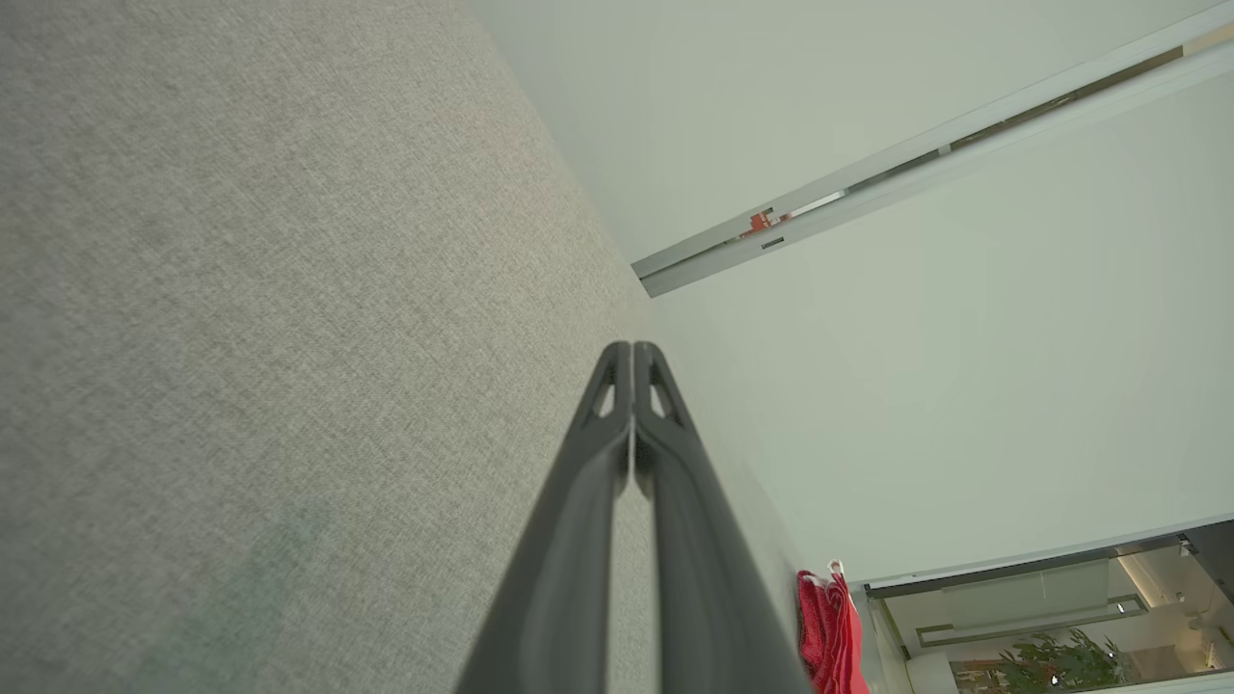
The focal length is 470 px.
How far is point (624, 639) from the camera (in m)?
0.24
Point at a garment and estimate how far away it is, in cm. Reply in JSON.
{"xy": [829, 627], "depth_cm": 49.7}
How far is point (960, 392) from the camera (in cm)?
83.3
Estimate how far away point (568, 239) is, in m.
0.34
